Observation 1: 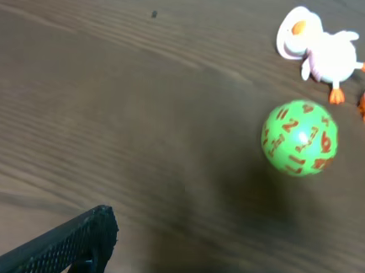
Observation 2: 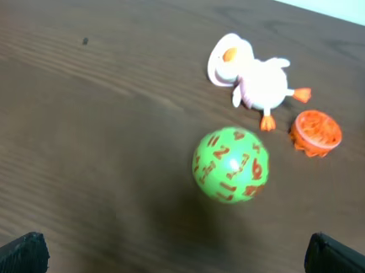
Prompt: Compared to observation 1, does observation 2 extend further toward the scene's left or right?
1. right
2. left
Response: 1

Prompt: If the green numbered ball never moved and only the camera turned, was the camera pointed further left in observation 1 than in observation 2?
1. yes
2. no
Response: 1

